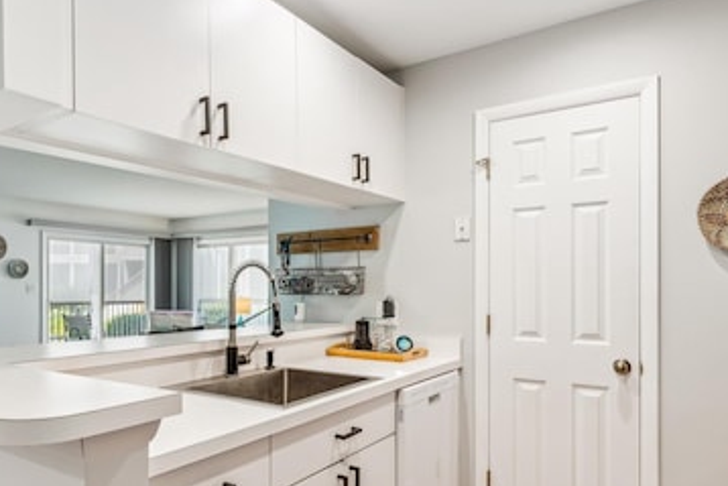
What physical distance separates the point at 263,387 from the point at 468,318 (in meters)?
1.04

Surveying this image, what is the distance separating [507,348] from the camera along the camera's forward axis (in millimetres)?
2415

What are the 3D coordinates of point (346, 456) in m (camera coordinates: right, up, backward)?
(-0.06, -0.68, -1.61)

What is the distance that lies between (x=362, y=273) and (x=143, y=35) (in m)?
1.68

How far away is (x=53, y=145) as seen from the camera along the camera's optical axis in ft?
4.72

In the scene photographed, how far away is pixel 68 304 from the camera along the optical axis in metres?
6.40

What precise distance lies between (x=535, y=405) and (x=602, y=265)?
2.16 feet

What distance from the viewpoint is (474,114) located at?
2585 millimetres

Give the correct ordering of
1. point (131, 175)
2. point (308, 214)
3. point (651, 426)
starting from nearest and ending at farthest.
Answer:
1. point (651, 426)
2. point (308, 214)
3. point (131, 175)

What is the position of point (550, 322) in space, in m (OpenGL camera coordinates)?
(0.78, -0.35, -2.34)

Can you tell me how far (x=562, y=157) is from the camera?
7.77ft

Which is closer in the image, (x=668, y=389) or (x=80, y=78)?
(x=80, y=78)

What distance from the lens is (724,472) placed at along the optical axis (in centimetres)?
202

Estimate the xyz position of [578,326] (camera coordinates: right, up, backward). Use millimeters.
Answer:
(882, -363, -2287)

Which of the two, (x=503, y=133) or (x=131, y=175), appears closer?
(x=503, y=133)

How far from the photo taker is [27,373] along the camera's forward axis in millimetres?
1095

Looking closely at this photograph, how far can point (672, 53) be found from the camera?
7.35 feet

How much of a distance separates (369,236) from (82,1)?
1766mm

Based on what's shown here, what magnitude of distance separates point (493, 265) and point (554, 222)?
311 millimetres

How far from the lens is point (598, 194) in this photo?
7.53ft

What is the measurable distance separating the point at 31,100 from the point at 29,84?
4cm

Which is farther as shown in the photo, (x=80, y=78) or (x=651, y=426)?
(x=651, y=426)

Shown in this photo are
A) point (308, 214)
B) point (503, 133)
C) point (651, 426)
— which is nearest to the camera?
point (651, 426)
